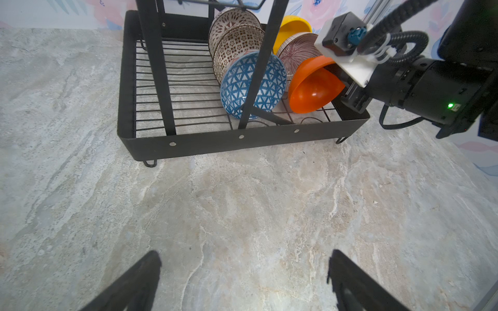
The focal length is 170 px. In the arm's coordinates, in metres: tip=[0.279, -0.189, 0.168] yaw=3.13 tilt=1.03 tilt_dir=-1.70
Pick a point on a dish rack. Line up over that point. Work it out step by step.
Dish rack: at (185, 126)
Where the gripper would land: (219, 268)
Offset right in the image ~ -0.075 m
Offset up in the image ~ 0.207 m
Image right, in the arm's axes = (cos(yaw), sin(yaw)) = (cos(3.13), sin(3.13)) = (-1.000, 0.012)
Image up, in the arm's axes = (-sin(yaw), cos(yaw)) = (-0.012, -1.000)
Move = offset right * image right + offset up * image up = -0.075 * (-1.000, 0.012) + 0.207 * (-0.012, -1.000) = (0.073, -0.208) m
New position = tip + move = (0.279, -0.189) + (0.073, -0.208) = (0.352, -0.397) m
Length of the move = sqrt(0.073**2 + (-0.208)**2) = 0.220 m
Lined up already (within 0.02 m)? 0.220 >= 0.02, so no
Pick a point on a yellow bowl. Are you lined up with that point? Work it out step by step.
Yellow bowl: at (294, 25)
Where the gripper would land: (219, 268)
Offset right in the image ~ 0.121 m
Offset up in the image ~ 0.413 m
Image right, in the arm's axes = (cos(yaw), sin(yaw)) = (cos(3.13), sin(3.13)) = (-1.000, 0.012)
Image up, in the arm's axes = (-sin(yaw), cos(yaw)) = (-0.012, -1.000)
Move = offset right * image right + offset up * image up = 0.121 * (-1.000, 0.012) + 0.413 * (-0.012, -1.000) = (-0.126, -0.412) m
New position = tip + move = (0.279, -0.189) + (-0.126, -0.412) = (0.153, -0.601) m
Length of the move = sqrt((-0.126)**2 + (-0.412)**2) = 0.431 m
Lined up (within 0.02 m)? 0.431 >= 0.02, so no
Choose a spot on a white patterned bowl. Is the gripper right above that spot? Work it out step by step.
White patterned bowl: at (232, 17)
Where the gripper would land: (219, 268)
Offset right in the image ~ -0.011 m, after correcting for the viewing angle (in raw pixels, the point is right of the landing spot)
Offset up in the image ~ 0.367 m
Image right, in the arm's axes = (cos(yaw), sin(yaw)) = (cos(3.13), sin(3.13)) = (-1.000, 0.012)
Image up, in the arm's axes = (-sin(yaw), cos(yaw)) = (-0.012, -1.000)
Move = offset right * image right + offset up * image up = -0.011 * (-1.000, 0.012) + 0.367 * (-0.012, -1.000) = (0.007, -0.367) m
New position = tip + move = (0.279, -0.189) + (0.007, -0.367) = (0.286, -0.556) m
Length of the move = sqrt(0.007**2 + (-0.367)**2) = 0.367 m
Lined up (within 0.02 m)? 0.367 >= 0.02, so no
